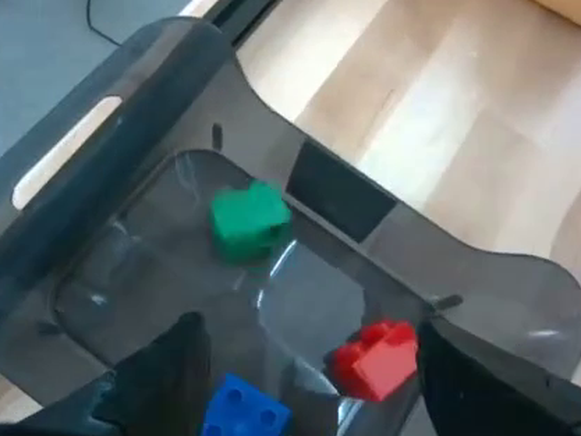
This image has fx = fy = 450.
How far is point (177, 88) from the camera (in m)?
0.20
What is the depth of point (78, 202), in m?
0.20
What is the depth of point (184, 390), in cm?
8.1
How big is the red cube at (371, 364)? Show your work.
Real size ≈ 4.2 cm
Edge pixels: (342, 387), (414, 332)
Size in pixels = √((414 − 342)² + (387 − 332)²) = 91 px
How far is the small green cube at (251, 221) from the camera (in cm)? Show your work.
Real size ≈ 3.4 cm
Edge pixels: (214, 232), (289, 210)
Size in pixels = √((289 − 214)² + (232 − 210)²) = 78 px
Depth = focal length × real size ÷ size in pixels = 450 × 3.4 ÷ 78 = 19.6 cm
